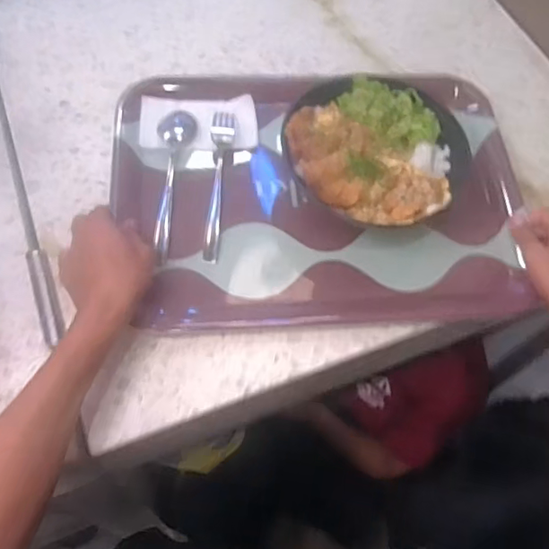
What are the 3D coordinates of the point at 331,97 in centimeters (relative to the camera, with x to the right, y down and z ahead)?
(6.0, -18.6, 58.0)

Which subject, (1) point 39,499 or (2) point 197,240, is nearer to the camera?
(1) point 39,499

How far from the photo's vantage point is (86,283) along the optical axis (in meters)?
0.479

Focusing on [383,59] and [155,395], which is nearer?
[155,395]

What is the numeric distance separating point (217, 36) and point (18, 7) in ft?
0.896

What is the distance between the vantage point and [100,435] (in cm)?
47.1

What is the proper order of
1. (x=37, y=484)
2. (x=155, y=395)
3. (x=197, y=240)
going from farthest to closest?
(x=197, y=240)
(x=155, y=395)
(x=37, y=484)

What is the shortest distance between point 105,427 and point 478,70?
2.062 ft

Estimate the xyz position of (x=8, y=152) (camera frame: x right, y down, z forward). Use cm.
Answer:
(-29.9, -13.8, 62.0)

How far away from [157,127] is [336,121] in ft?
0.673

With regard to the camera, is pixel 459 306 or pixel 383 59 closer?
pixel 459 306

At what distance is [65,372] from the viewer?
417mm

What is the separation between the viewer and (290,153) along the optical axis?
1.770 feet

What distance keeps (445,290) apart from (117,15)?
22.08 inches

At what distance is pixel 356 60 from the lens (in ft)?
2.412

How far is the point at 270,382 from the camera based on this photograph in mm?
505

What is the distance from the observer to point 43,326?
1.716 ft

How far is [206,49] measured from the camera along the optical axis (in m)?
0.729

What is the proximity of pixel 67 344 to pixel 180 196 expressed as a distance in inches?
8.52

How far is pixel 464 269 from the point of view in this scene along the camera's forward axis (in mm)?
588

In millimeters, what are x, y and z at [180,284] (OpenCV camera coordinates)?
(-92, 10, 543)

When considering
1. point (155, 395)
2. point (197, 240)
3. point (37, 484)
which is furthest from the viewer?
point (197, 240)

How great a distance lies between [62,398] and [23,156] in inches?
12.94
